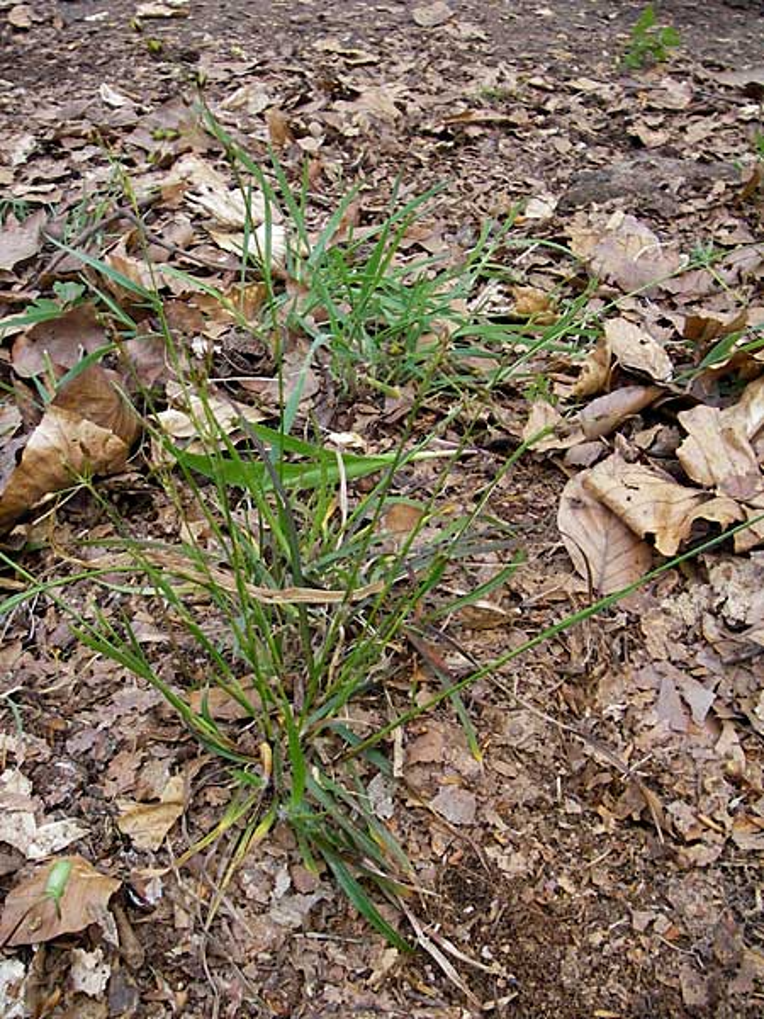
Along whichever side is longest, how long is the broken leaf fragment near column 656, row 501 in mm? About 80 millimetres, I think.
From this vantage point, how far off is the broken leaf fragment near column 656, row 501 in mm? I'd say 781 millimetres.
